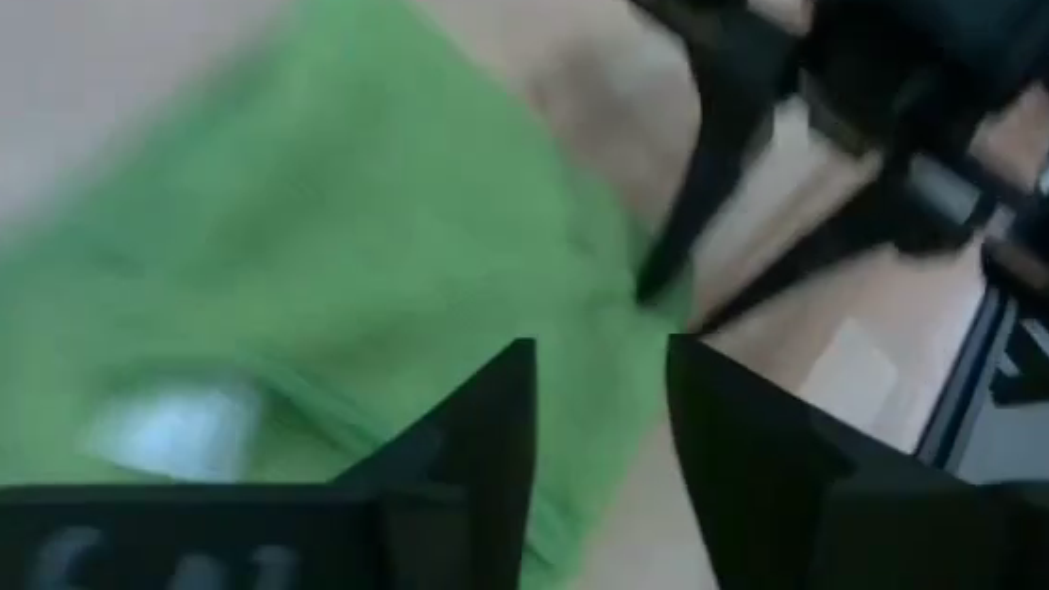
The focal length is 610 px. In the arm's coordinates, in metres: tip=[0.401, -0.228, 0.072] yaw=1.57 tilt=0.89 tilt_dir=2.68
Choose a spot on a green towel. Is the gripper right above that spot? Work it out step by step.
Green towel: pixel (345, 225)
Where the gripper would land: (457, 420)
Gap right in the image ~ -0.035 m
Gap up in the image ~ 0.052 m
Image right, in the arm's axes = (cos(yaw), sin(yaw)) = (cos(1.57), sin(1.57)) = (0.001, 1.000)
Image up, in the arm's axes = (-sin(yaw), cos(yaw)) = (-1.000, 0.001)
Move = gap right * image right + gap up * image up = -0.035 * (0.001, 1.000) + 0.052 * (-1.000, 0.001) = (-0.052, -0.035) m
New position = tip + move = (0.401, -0.228) + (-0.052, -0.035) = (0.349, -0.263) m
Length of the move = sqrt((-0.052)**2 + (-0.035)**2) = 0.063 m
Lined up (within 0.02 m)? 0.063 >= 0.02, so no
